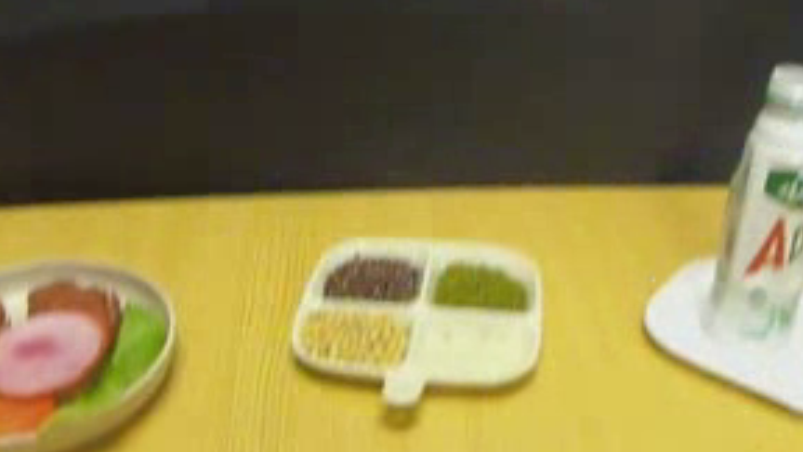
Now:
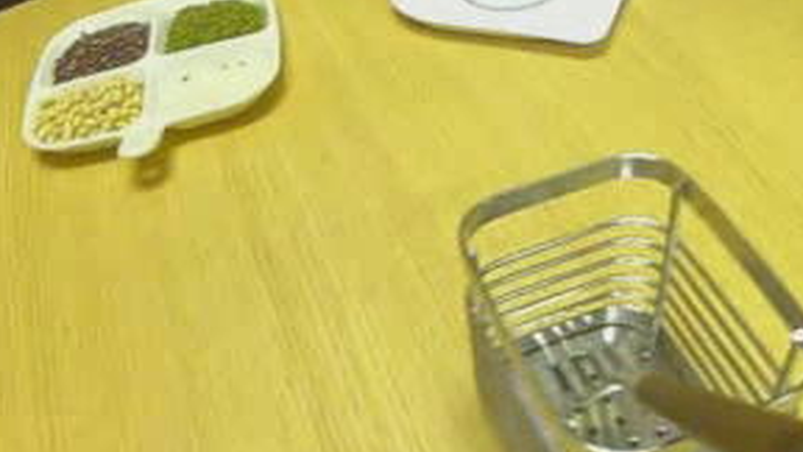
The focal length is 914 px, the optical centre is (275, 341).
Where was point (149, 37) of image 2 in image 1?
[420, 282]
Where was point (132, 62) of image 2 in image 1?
[402, 303]
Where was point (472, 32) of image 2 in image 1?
[708, 371]
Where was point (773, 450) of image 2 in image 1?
moved
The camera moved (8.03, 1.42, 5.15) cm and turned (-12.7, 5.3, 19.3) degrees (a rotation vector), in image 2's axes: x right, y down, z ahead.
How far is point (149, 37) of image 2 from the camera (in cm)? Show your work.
In image 1: (420, 282)
Lens distortion: too large to triangulate
Depth by eye: about 53.1 cm
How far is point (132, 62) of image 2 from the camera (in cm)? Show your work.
In image 1: (402, 303)
Lens distortion: too large to triangulate
Depth by eye: about 51.7 cm
